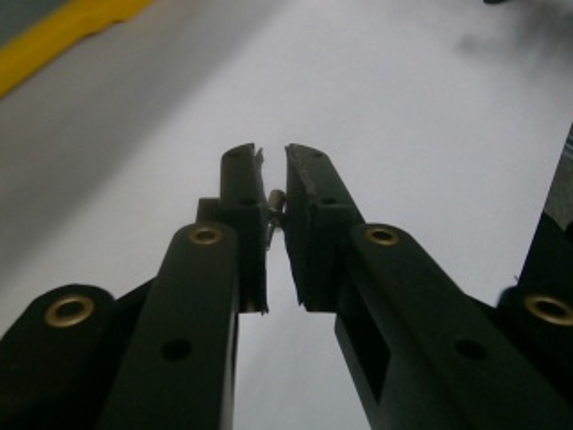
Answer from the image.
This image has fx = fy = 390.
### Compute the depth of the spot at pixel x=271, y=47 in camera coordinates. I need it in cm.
Approximately 28.6 centimetres.

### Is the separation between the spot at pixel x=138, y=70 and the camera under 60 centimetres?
Yes

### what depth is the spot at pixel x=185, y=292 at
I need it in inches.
It's roughly 2.5 inches from the lens.

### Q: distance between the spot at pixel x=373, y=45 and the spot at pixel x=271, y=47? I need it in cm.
It's about 8.5 centimetres.

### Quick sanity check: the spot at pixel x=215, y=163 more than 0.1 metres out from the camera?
Yes

